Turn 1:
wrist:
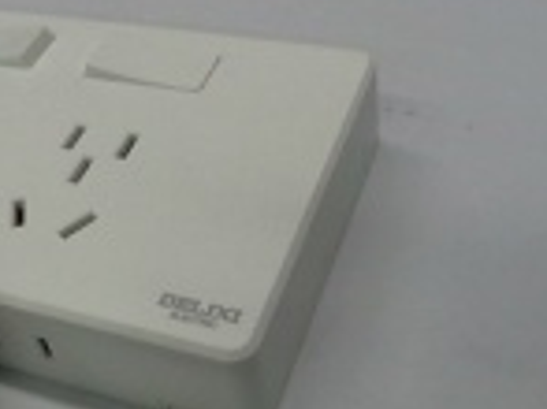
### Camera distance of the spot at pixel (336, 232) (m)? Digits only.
0.171

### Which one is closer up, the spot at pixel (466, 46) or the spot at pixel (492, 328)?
spot at pixel (492, 328)

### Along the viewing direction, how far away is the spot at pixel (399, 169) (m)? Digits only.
0.193

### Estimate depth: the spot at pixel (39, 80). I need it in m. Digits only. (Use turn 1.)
0.187

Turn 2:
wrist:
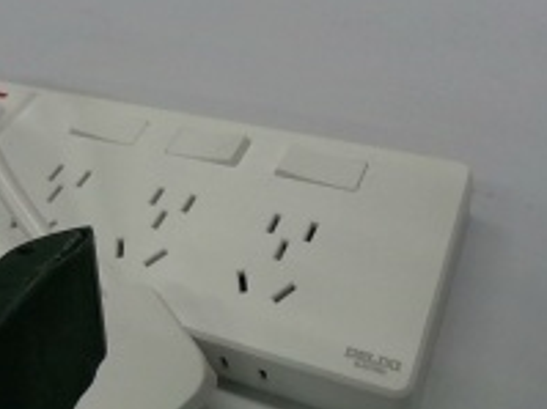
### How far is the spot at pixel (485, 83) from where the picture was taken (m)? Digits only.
0.256

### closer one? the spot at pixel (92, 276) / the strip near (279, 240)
spot at pixel (92, 276)

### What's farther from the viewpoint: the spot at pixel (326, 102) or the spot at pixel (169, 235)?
spot at pixel (326, 102)

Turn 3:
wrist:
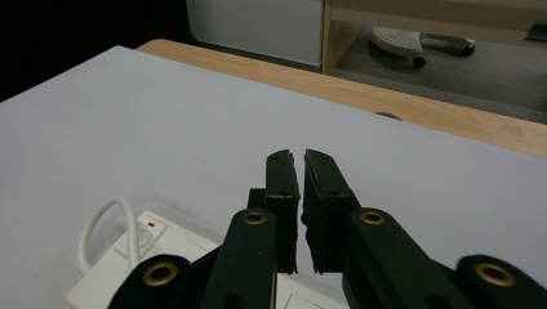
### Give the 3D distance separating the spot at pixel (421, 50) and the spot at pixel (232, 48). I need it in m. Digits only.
1.066

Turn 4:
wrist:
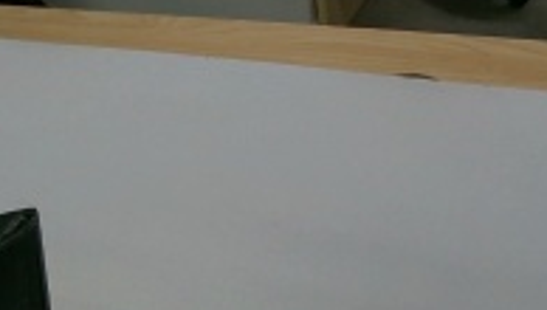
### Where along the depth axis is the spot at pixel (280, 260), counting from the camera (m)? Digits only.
0.292

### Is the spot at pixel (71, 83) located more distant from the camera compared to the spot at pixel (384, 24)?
nope

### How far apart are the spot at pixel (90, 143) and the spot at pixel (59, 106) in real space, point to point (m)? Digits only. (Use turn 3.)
0.132

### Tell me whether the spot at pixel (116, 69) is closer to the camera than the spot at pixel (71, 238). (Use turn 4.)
nope

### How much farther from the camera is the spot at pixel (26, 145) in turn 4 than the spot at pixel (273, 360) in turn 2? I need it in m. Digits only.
0.243

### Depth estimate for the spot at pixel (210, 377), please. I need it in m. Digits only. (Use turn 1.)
0.137

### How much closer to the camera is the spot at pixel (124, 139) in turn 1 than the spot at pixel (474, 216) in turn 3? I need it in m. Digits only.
0.086

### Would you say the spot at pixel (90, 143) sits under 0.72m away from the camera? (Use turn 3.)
yep

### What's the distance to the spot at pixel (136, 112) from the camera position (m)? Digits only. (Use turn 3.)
0.406

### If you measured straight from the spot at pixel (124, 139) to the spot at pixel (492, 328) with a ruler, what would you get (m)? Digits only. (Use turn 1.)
0.084

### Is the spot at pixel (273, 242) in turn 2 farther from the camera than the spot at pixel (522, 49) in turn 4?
nope

